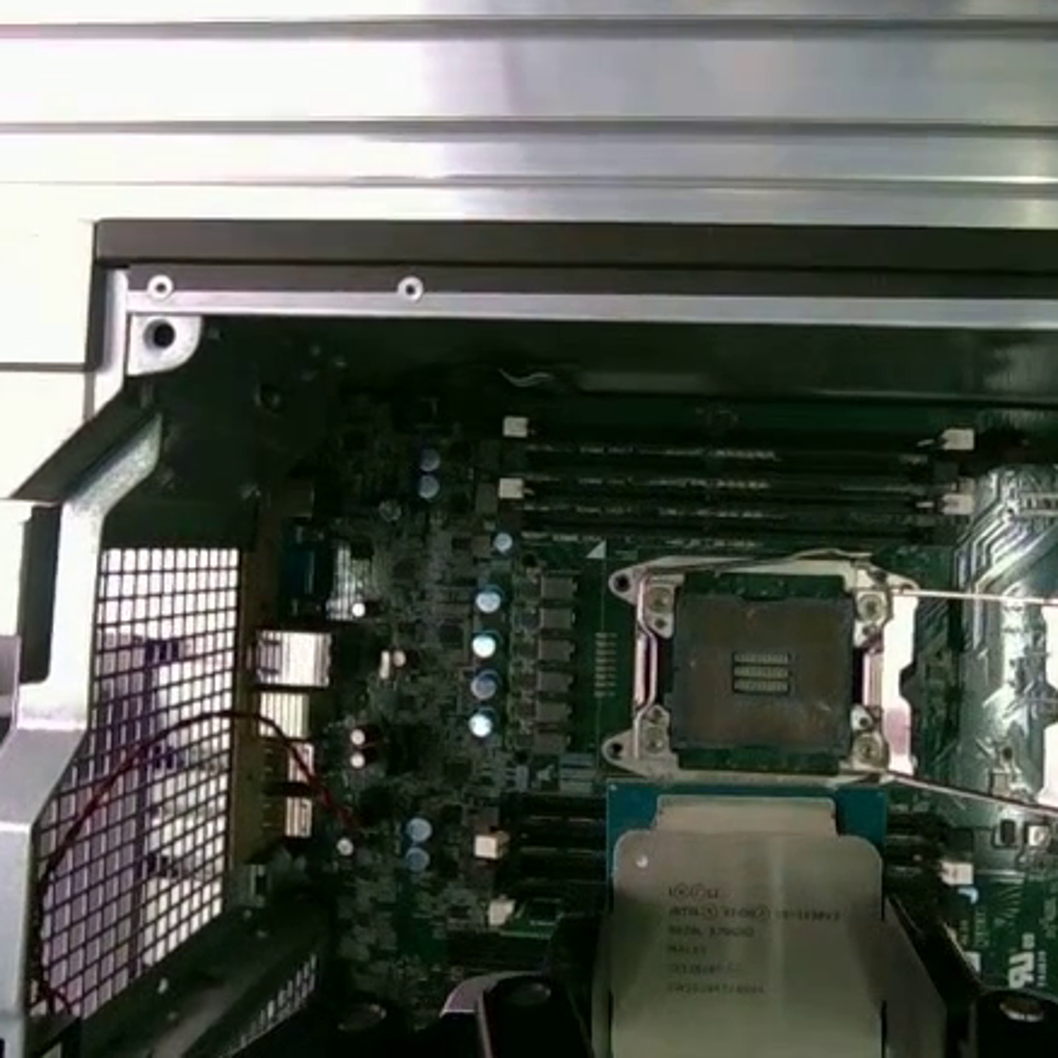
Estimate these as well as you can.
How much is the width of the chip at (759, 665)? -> Approx. 59mm
